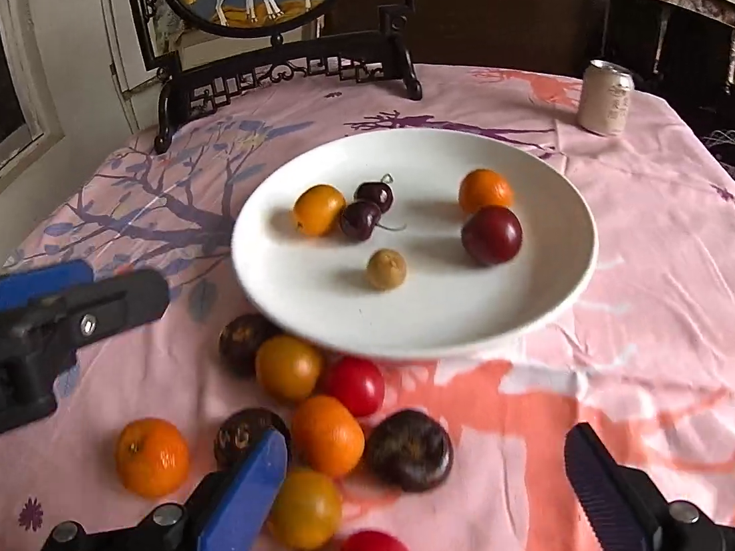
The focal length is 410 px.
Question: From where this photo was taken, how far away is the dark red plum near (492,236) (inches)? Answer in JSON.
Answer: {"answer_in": 10.0}

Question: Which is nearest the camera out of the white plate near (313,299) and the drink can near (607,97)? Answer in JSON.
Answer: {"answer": "white plate"}

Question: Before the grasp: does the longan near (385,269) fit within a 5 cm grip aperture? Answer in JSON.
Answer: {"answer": true}

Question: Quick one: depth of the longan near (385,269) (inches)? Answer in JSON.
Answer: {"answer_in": 9.6}

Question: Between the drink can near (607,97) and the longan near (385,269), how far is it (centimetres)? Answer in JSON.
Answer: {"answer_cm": 37.4}

